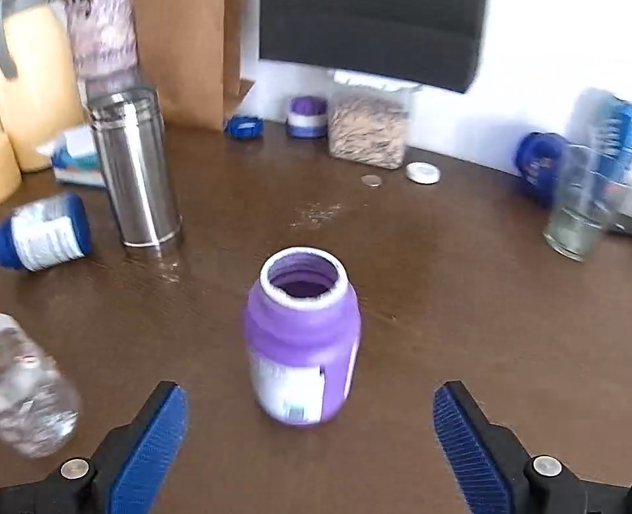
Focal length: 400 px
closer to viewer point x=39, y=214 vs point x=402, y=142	point x=39, y=214
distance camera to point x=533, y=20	38.1 cm
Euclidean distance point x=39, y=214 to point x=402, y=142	39.9 cm
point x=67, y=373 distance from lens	24.4 cm
